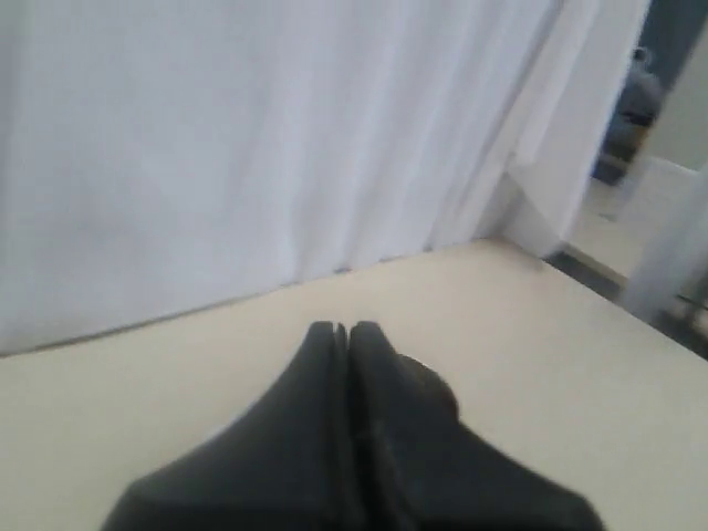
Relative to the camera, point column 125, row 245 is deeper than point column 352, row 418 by 34.8 cm.
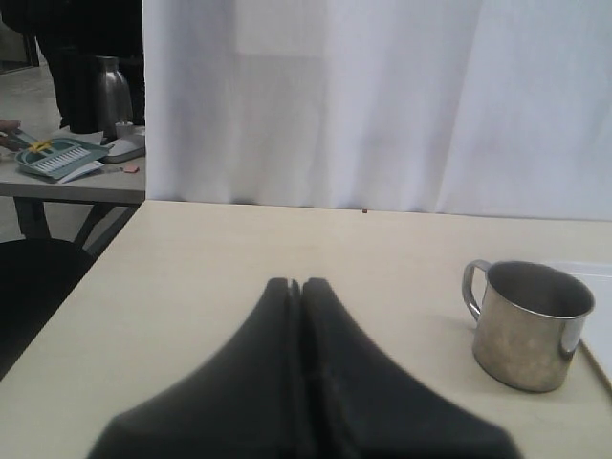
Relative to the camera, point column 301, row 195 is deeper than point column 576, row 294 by 31.6 cm.
